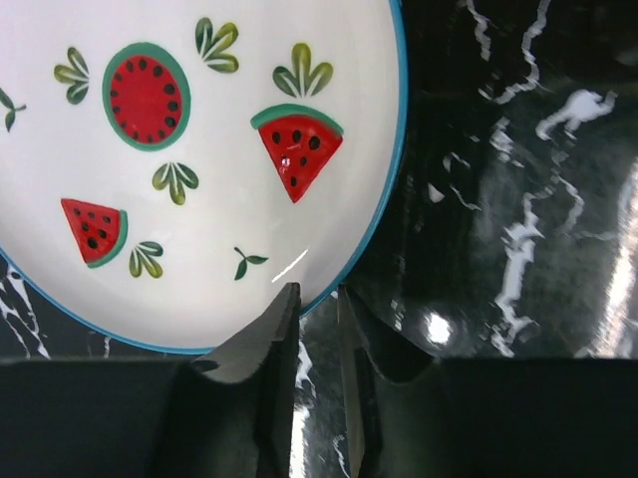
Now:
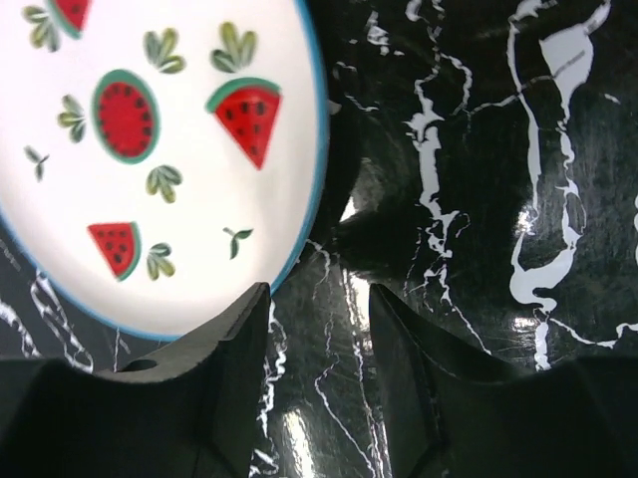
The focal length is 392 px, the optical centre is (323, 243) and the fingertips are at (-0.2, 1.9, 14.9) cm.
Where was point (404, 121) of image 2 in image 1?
[503, 227]
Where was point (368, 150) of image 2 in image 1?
[458, 242]
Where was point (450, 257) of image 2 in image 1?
[511, 356]
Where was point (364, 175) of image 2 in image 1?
[445, 266]
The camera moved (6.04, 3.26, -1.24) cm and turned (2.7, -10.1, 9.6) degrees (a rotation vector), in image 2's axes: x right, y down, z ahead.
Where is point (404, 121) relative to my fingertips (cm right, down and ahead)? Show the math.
In image 1: (503, 227)
Lens distortion: small
Corrected for the turn = (503, 227) rotated by (-2.7, 10.1, -9.6) degrees = (590, 206)
Disparity in x = 590 - 404 = 186 px
Pixels from centre = 590 - 323 = 267 px
Depth = (focal length * move right - pixels from centre * move ahead) / disparity = (392 * 6.04 - 267 * (-1.24)) / 186 = (2367.68 - (-331.08)) / 186 = 2698.76 / 186 = 14.5 cm
Right of the camera = (x - centre x) * depth / focal length = (404 - 323) * 14.5 / 392 = 3.0 cm
Down from the camera = (y - centre y) * depth / focal length = (121 - 243) * 14.5 / 392 = -4.5 cm
From the fingertips = (right, down, depth) - fingertips = (3.0, -4.5, 14.5) - (-0.2, 1.9, 14.9) = (3.2, -6.4, -0.4) cm
Would the fingertips close on that exact spot? no
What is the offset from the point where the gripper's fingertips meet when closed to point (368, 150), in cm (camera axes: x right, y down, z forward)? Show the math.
In image 1: (458, 242)
Lens distortion: small
Corrected for the turn = (458, 242) rotated by (-2.7, 10.1, -9.6) degrees = (540, 231)
Disparity in x = 540 - 368 = 172 px
Pixels from centre = 540 - 323 = 217 px
Depth = (focal length * move right - pixels from centre * move ahead) / disparity = (392 * 6.04 - 217 * (-1.24)) / 172 = (2367.68 - (-269.08)) / 172 = 2636.76 / 172 = 15.3 cm
Right of the camera = (x - centre x) * depth / focal length = (368 - 323) * 15.3 / 392 = 1.8 cm
Down from the camera = (y - centre y) * depth / focal length = (150 - 243) * 15.3 / 392 = -3.6 cm
From the fingertips = (right, down, depth) - fingertips = (1.8, -3.6, 15.3) - (-0.2, 1.9, 14.9) = (2.0, -5.5, 0.4) cm
Would the fingertips close on that exact spot? no
